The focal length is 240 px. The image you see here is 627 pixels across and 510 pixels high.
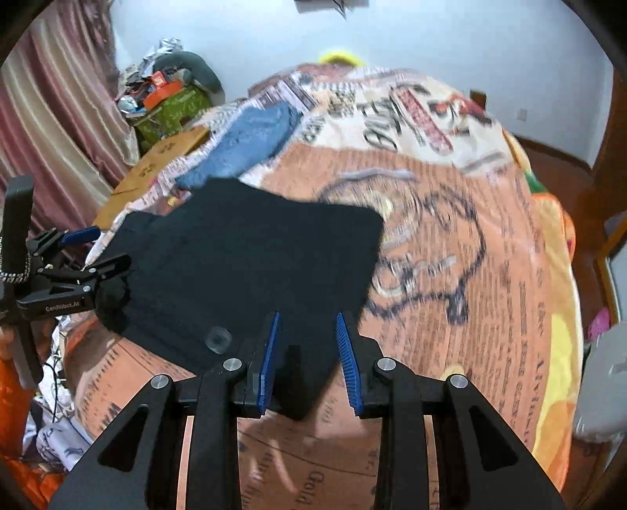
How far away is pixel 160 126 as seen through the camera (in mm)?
1278

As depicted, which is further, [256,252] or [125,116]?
[125,116]

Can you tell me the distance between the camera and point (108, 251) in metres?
0.358

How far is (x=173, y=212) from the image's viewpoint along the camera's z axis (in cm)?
30.3

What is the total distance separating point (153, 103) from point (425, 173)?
168.8 cm

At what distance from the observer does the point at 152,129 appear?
1.291 meters

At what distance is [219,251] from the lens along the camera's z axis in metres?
0.232

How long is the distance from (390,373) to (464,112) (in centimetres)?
51.8

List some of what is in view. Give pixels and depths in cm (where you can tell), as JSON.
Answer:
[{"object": "black pants", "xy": [251, 251], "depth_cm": 22.7}, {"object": "cardboard box", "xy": [157, 169]}, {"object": "bed", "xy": [490, 283], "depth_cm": 20.5}]

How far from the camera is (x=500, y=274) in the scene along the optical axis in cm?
20.9

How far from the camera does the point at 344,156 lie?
14.28 inches

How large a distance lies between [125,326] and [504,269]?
0.403 metres

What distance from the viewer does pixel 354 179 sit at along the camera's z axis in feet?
1.077

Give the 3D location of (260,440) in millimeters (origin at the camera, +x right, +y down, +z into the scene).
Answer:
(-28, 108, 113)

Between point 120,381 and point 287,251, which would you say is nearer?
point 120,381

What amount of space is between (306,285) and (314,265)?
0.069 ft

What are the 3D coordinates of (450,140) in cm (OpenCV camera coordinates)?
(26.6, -22.0, 34.7)

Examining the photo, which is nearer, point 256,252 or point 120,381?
point 120,381
